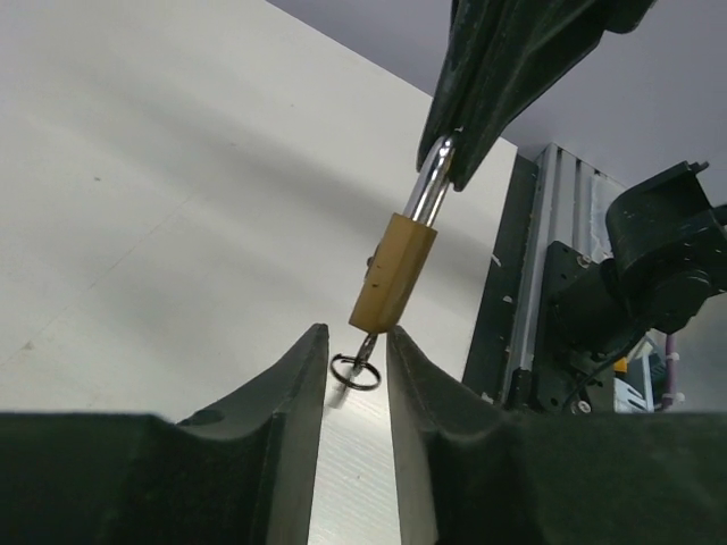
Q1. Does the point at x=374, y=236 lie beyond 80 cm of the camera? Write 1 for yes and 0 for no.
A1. 0

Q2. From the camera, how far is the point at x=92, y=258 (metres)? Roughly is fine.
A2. Estimated at 0.27 m.

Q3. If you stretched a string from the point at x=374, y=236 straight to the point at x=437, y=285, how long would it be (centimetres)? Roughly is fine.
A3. It's about 7 cm.

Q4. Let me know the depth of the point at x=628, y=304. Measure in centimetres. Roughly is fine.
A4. 31 cm or so.

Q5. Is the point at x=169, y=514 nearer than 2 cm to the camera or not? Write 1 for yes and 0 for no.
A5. 0

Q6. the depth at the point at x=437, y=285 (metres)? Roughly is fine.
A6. It's 0.36 m away.

